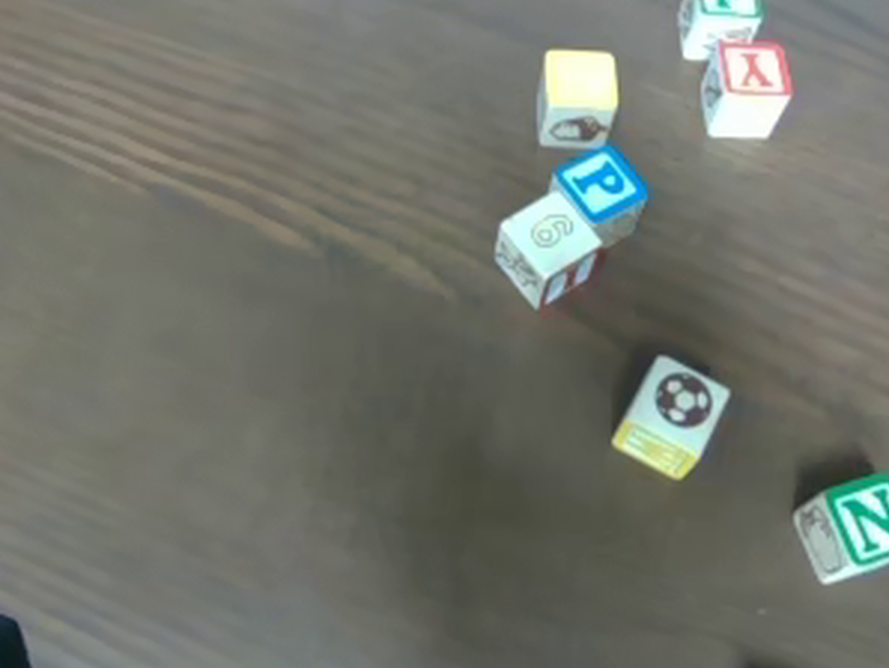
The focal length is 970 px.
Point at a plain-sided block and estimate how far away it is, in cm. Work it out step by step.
Location: (666, 424)
Edges: (647, 465), (696, 373)
Span in pixels = √((696 − 647)² + (465 − 373)²) = 104 px
Real span ≈ 3.9 cm
Distance = focal length × real span ÷ span in pixels = 970 × 3.9 ÷ 104 = 36.4 cm
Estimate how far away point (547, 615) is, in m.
0.348
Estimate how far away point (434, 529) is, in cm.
35.8
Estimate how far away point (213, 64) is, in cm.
44.0
